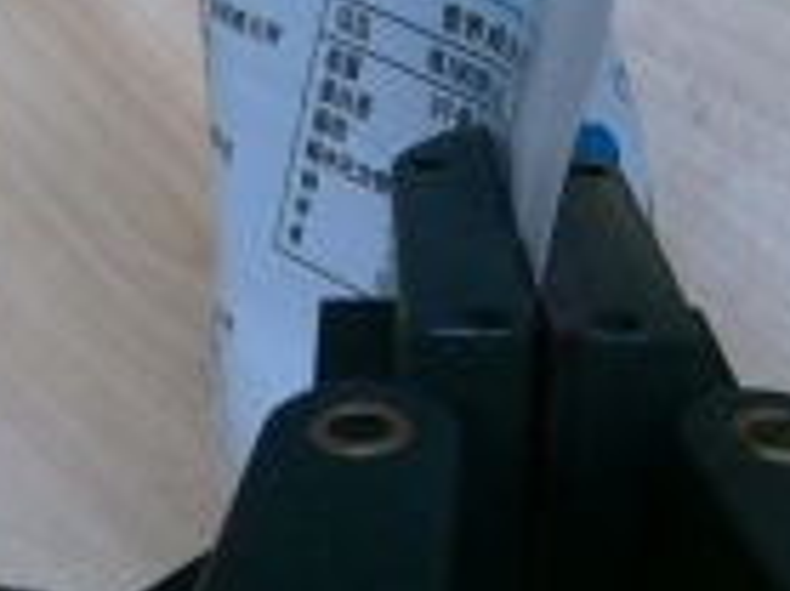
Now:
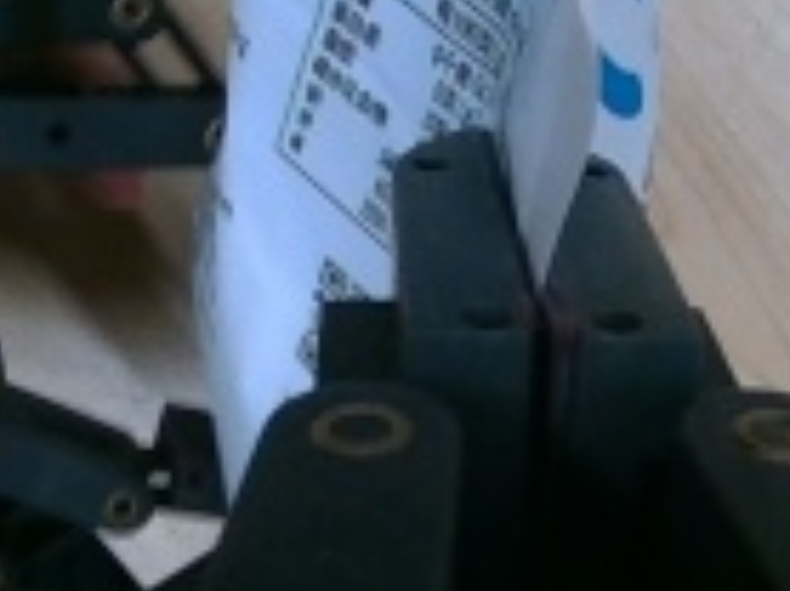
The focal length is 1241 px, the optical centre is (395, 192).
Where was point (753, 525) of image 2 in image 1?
on the gripper
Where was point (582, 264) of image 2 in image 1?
on the gripper
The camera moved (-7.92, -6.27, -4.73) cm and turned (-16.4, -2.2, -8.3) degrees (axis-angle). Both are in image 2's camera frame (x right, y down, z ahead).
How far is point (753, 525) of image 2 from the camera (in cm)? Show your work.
In image 1: it moves with the camera, so can't triangulate
Estimated depth ≈ 6.4 cm
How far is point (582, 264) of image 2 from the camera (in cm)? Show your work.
In image 1: it moves with the camera, so can't triangulate
Estimated depth ≈ 9.0 cm
